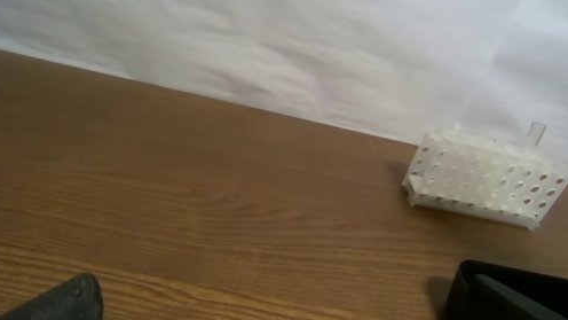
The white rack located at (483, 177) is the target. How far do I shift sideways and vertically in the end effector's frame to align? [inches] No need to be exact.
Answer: It's 9in right and 6in down in the gripper's frame.
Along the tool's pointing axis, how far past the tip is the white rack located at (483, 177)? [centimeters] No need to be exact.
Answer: Approximately 35cm.
